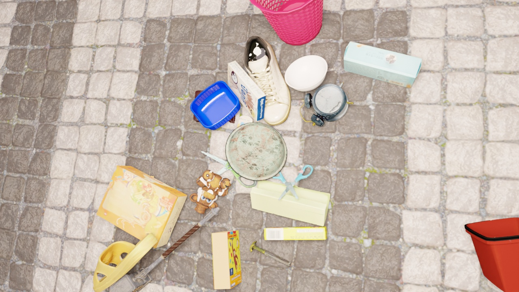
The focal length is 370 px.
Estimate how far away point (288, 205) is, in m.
0.867
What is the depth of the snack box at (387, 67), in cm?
89.3
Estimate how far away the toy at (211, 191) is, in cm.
95.1
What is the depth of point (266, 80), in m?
0.899
